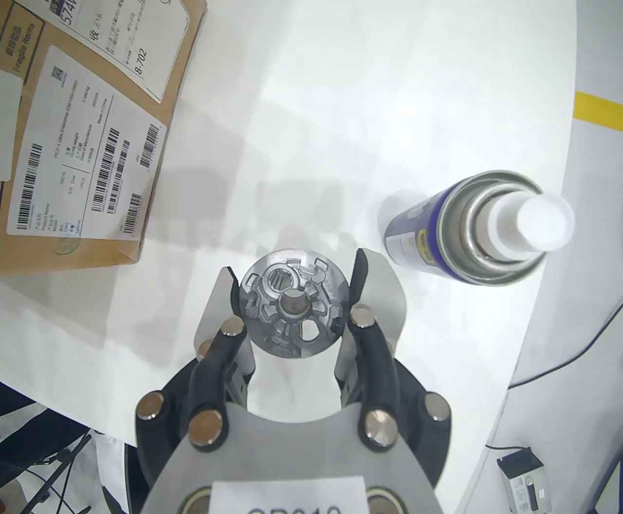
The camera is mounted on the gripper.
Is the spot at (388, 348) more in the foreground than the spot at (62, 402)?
yes
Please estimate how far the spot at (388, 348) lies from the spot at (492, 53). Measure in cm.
approx. 23.0 cm
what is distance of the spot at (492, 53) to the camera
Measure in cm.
approx. 15.3 cm
